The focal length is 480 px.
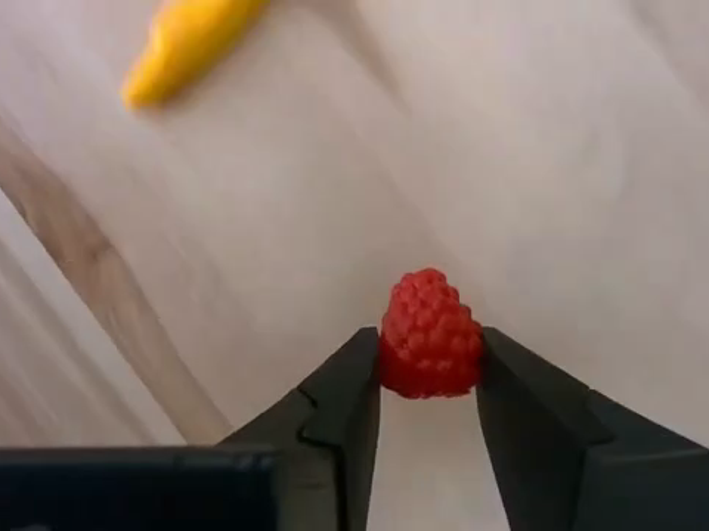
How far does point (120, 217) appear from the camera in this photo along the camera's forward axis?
0.142m

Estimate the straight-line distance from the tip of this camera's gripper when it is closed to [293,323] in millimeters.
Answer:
46

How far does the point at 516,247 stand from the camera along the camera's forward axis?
5.33 inches

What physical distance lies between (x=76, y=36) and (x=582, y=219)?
0.521 ft

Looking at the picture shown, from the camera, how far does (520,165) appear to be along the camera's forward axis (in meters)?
0.137

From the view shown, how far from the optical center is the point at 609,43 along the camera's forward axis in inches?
5.49

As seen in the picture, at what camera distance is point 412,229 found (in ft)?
0.451

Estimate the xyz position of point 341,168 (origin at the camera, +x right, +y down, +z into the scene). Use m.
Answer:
(-0.003, -0.028, 0.140)

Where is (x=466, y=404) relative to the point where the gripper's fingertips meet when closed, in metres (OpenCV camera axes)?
(0.013, 0.019, 0.024)

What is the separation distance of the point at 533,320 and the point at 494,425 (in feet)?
0.174

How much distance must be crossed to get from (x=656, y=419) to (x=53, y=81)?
0.657 feet

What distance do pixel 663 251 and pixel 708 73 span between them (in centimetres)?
5.7

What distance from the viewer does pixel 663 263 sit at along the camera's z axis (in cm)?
13.3

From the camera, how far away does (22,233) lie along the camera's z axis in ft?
0.469

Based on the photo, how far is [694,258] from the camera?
0.435ft

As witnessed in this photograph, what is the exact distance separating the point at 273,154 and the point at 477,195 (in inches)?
2.38

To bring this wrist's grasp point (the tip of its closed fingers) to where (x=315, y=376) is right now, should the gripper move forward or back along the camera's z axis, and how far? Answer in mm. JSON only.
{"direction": "back", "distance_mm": 29}

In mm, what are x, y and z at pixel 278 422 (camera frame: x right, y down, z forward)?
(-10, 21, 64)

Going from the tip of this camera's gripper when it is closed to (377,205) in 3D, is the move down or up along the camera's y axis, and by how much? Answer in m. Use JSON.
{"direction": "up", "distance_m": 0.037}

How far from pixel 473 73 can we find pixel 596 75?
37 mm

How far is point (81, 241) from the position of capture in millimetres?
142

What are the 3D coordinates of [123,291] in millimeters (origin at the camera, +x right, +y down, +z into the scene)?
(-65, 7, 140)
